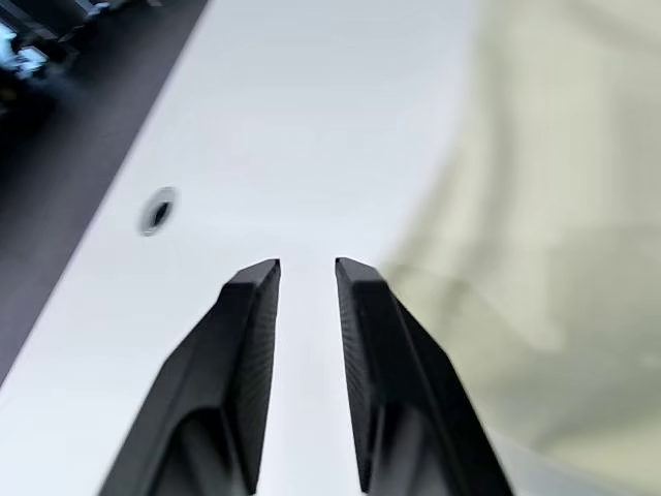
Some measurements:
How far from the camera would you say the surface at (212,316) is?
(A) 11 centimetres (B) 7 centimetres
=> (B)
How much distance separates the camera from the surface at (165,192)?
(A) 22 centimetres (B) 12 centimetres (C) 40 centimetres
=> (C)
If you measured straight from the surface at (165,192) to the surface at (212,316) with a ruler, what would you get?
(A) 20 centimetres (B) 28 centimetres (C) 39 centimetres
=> (C)
